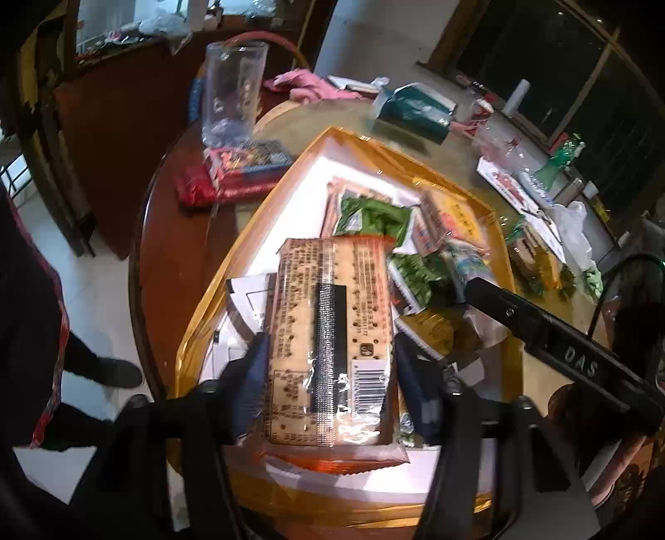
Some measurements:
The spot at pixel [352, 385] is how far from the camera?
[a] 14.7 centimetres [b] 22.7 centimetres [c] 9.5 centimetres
[c] 9.5 centimetres
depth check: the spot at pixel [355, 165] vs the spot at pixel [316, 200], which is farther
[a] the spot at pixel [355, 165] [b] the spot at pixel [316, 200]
[a] the spot at pixel [355, 165]
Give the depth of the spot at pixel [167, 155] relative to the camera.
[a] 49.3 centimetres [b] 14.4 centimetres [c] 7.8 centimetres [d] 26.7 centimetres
[d] 26.7 centimetres
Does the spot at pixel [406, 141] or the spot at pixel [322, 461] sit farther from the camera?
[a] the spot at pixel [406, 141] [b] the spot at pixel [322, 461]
[a] the spot at pixel [406, 141]
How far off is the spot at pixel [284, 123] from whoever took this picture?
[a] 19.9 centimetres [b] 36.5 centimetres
[b] 36.5 centimetres
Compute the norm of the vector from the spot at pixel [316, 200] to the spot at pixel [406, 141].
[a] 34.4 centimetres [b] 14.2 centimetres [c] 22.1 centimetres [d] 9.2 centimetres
[a] 34.4 centimetres
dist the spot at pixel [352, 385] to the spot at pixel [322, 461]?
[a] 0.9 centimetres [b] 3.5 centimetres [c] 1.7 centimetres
[b] 3.5 centimetres
